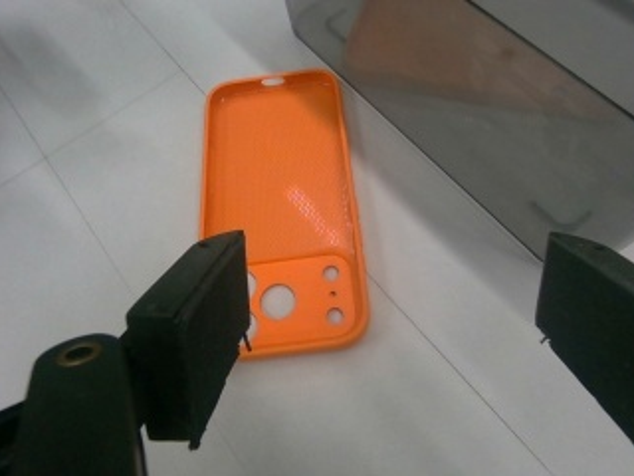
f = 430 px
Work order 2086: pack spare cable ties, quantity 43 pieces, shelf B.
**Question:** Let me check the distance from the case at (284, 203) to the box wall at (549, 110). (Unit: cm) Leave out the unit.
**Answer:** 13.0

**Question:** Of the case at (284, 203) and the box wall at (549, 110), which has the smaller depth?
**Answer:** box wall

**Question:** quick q: the point at (82, 127) under 10 cm from the cam?
**Answer:** no

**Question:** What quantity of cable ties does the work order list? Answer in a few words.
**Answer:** 43 pieces

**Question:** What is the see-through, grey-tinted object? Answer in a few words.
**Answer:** A translucent box or bin

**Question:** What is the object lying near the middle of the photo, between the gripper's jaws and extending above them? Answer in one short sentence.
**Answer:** It is an orange phone case.

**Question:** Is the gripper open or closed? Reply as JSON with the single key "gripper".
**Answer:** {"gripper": "open"}

